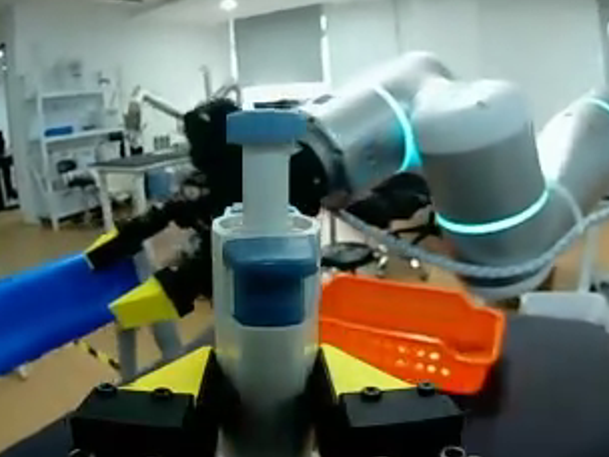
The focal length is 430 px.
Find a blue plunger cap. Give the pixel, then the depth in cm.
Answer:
(267, 127), 8.6 cm

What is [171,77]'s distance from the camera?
5.473 meters

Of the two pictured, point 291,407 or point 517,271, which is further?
point 517,271

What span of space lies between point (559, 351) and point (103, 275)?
0.658 metres

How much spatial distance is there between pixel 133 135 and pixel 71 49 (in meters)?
2.357

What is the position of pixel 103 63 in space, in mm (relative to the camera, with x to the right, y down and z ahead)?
(-2460, -2017, 4527)

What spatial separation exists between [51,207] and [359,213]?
3370 millimetres

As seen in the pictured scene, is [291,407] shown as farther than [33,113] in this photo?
No

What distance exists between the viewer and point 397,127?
35.0cm

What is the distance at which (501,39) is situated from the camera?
172.19 inches

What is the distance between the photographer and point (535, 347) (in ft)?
1.978

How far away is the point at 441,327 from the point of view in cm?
65.5

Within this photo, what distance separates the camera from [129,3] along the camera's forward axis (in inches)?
177.25

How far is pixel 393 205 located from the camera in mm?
2396

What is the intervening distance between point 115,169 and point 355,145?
308.7cm

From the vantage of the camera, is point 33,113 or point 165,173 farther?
point 165,173

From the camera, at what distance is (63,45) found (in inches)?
158.77

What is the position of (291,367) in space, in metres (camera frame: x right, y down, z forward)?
(-0.003, 0.033, 0.097)
